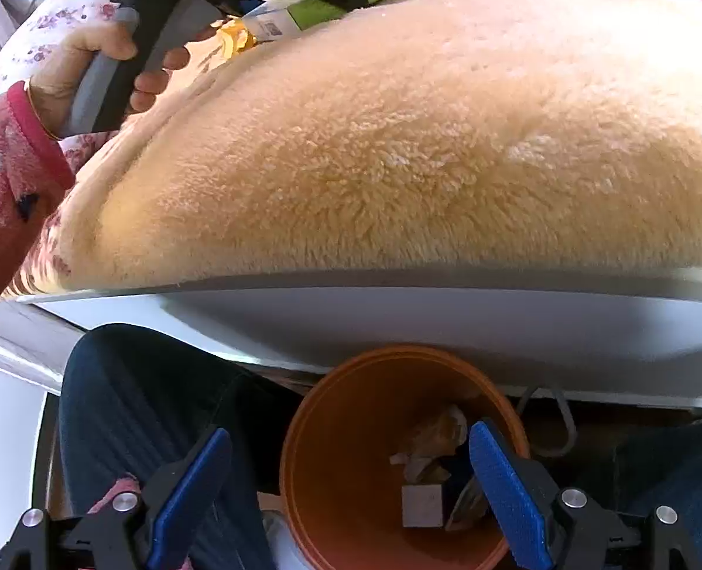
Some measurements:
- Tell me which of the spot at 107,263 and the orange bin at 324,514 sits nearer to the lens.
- That would be the spot at 107,263.
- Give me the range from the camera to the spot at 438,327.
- About 0.275 m from the camera.
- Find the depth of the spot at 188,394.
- It's 0.313 m away.
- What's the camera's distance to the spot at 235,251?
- 0.153 m from the camera.
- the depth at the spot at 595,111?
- About 0.071 m.
